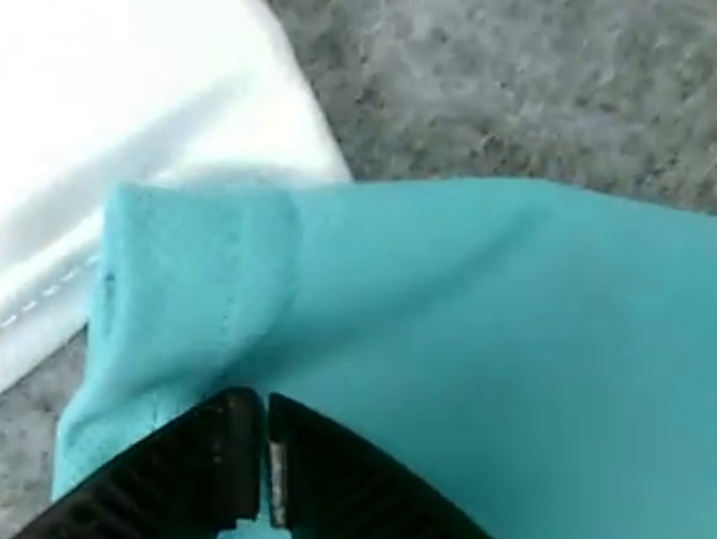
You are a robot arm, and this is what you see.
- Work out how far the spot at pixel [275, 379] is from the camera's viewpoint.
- 12.0 centimetres
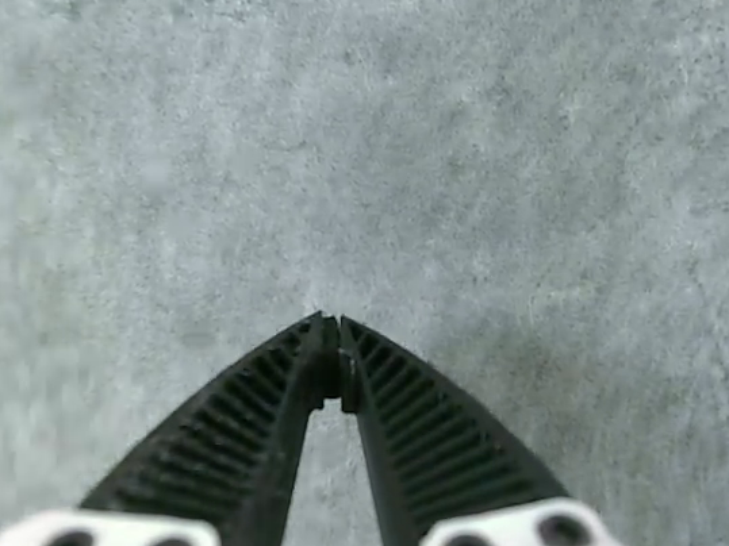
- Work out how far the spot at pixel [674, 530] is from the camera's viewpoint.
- 16.9 centimetres
